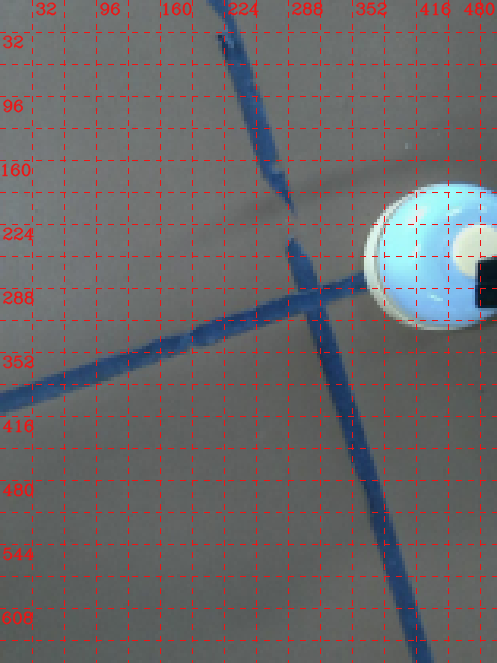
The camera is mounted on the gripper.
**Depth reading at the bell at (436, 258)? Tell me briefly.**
Roughly 0.184 m from the viewpoint.

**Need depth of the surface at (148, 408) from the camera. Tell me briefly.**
Roughly 0.228 m.

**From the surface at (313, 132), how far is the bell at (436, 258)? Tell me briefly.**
Straight line: 0.083 m.

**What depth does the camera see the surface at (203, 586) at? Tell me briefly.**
I'd say 0.236 m.

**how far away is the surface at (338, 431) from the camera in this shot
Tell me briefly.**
Close to 0.230 m.

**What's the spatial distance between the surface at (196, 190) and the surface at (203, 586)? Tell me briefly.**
Around 0.191 m, point to point.

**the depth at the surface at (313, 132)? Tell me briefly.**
The depth is 0.218 m.

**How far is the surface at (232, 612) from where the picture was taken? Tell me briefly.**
Maybe 0.237 m.

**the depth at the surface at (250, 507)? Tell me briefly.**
Maybe 0.233 m.

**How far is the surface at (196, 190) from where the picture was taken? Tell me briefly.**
The camera is 0.220 m from the surface at (196, 190).

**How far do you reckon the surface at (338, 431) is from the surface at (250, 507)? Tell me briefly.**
Straight line: 0.056 m.

